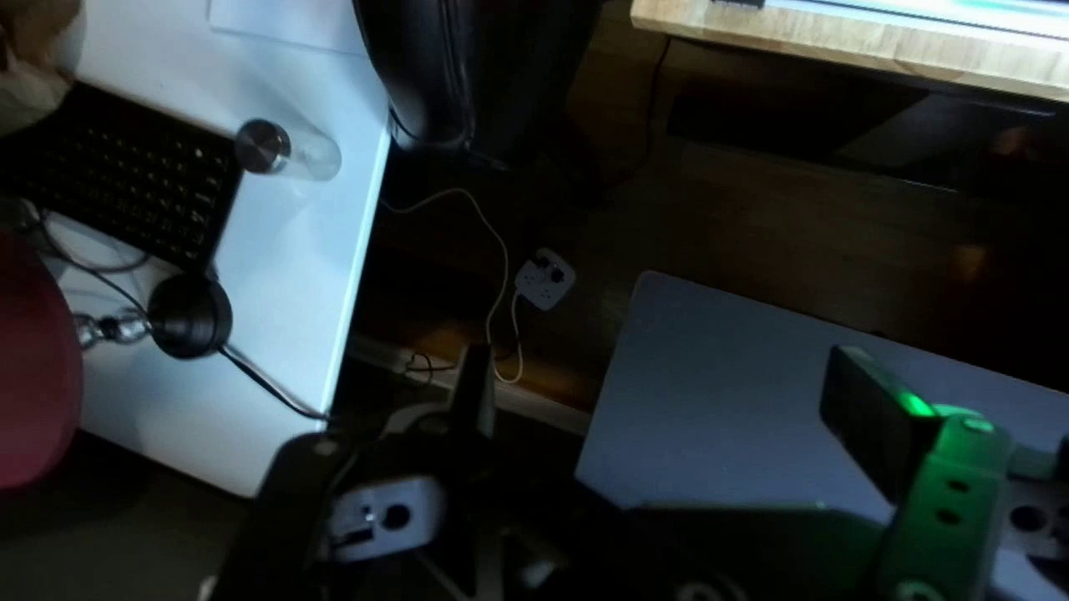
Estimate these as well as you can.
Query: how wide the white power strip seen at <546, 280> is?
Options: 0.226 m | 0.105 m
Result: 0.105 m
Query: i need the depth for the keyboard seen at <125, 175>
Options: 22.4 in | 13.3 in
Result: 22.4 in
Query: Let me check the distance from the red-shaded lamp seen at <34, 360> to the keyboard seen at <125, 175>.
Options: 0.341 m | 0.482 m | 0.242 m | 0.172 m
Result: 0.242 m
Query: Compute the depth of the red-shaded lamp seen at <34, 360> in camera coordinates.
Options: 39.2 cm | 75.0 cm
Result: 39.2 cm
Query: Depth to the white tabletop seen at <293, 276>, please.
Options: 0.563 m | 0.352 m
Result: 0.563 m
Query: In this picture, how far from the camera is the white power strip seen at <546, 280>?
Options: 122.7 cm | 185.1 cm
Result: 122.7 cm
